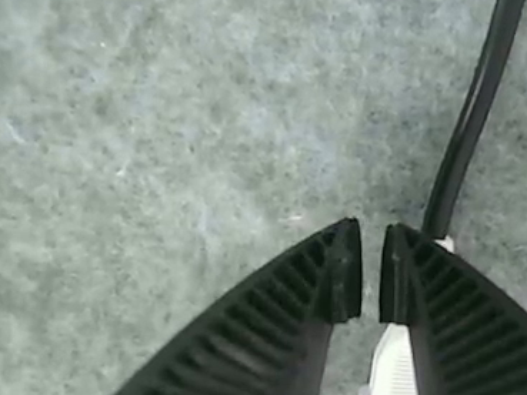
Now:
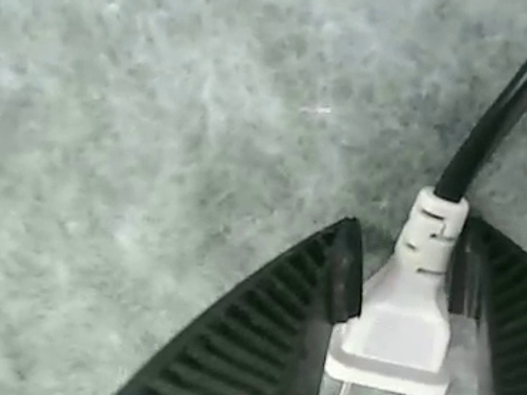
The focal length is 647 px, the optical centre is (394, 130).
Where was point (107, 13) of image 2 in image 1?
[116, 181]
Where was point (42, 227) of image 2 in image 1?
[80, 386]
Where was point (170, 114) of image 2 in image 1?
[176, 253]
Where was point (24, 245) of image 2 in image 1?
out of view
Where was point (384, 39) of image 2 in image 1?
[334, 148]
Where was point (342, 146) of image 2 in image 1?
hidden
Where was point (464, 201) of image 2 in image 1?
hidden
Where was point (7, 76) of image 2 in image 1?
[41, 252]
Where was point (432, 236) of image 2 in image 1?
hidden
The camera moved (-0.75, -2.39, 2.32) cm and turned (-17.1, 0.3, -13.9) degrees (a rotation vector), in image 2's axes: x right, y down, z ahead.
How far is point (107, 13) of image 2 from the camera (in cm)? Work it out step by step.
Match in image 1: (116, 181)
Lens distortion: small
Without the rotation = (116, 181) rotated by (17.1, -0.3, 13.9) degrees = (121, -85)
Shift in y = -85 − 13 = -98 px
Pixels from centre = -85 − 130 = -215 px
Depth = (focal length × move down − pixels from centre × move ahead) / shift = (647 × (-2.39) − (-215) × 2.32) / (-98) = (-1546.33 − (-498.8)) / (-98) = -1047.53 / (-98) = 10.7 cm
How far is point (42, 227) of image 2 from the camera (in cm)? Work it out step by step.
Match in image 1: (80, 386)
Lens distortion: small
Without the rotation = (80, 386) rotated by (17.1, -0.3, 13.9) degrees = (65, 106)
Shift in y = 106 − 227 = -121 px
Pixels from centre = 106 − 130 = -24 px
Depth = (focal length × move down − pixels from centre × move ahead) / shift = (647 × (-2.39) − (-24) × 2.32) / (-121) = (-1546.33 − (-55.68)) / (-121) = -1490.65 / (-121) = 12.3 cm
